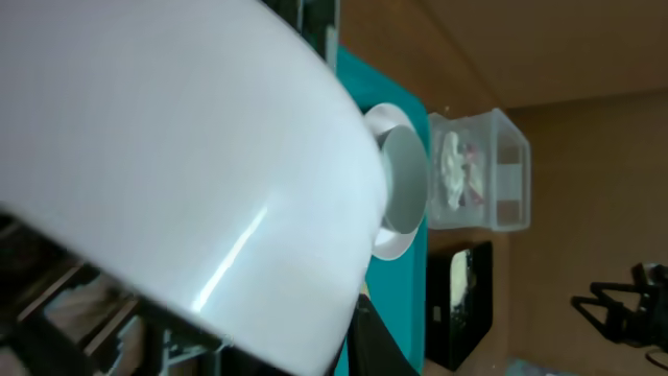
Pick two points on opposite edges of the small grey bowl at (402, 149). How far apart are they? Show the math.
Actual size ≈ 12.6 cm
Opposite edges: (400, 125), (408, 233)
Apparent size = √((408 − 400)² + (233 − 125)²) = 108 px
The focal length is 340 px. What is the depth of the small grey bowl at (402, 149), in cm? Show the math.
Distance = focal length × actual size ÷ apparent size = 340 × 12.6 ÷ 108 = 39.7 cm
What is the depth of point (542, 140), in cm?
104.2
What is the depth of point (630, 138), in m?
0.909
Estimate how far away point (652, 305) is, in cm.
47.7
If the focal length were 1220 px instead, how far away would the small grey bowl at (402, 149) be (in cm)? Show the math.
Distance = focal length × actual size ÷ apparent size = 1220 × 12.6 ÷ 108 = 142.3 cm
